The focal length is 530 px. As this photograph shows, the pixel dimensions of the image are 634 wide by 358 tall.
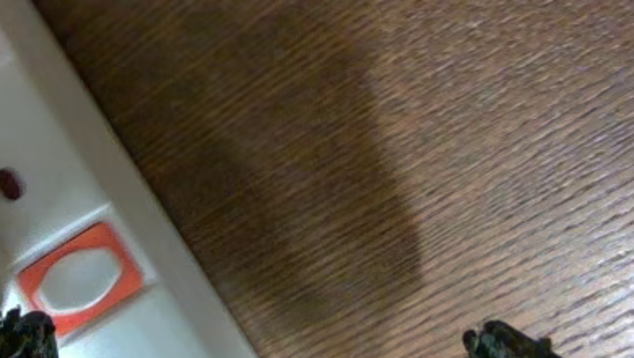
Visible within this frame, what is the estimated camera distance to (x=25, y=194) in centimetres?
10.0

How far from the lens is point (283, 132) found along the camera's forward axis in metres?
0.12

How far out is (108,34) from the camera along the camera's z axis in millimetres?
118

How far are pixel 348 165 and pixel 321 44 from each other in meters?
0.03

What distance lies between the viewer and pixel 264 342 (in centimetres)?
12.9

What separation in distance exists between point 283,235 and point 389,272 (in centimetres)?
2.5

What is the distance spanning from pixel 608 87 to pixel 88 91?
11.2 cm

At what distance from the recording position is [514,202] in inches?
4.53

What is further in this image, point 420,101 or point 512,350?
point 420,101

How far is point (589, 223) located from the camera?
0.11 m

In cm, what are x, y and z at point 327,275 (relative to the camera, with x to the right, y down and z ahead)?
(0.2, 2.2, 12.3)

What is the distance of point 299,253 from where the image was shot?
0.12 m

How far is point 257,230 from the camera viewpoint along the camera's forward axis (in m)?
0.12

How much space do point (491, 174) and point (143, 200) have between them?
7.6 centimetres

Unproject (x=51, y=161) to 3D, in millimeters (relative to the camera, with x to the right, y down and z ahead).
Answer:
(-53, -3, 100)

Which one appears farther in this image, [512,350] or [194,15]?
[194,15]

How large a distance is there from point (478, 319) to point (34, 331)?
9.0 centimetres

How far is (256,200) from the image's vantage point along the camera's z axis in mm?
122

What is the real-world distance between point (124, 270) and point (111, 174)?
2.0 cm

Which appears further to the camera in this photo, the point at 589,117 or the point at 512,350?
the point at 589,117

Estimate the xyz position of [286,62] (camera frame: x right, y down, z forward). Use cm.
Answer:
(-0.7, -2.5, 11.4)
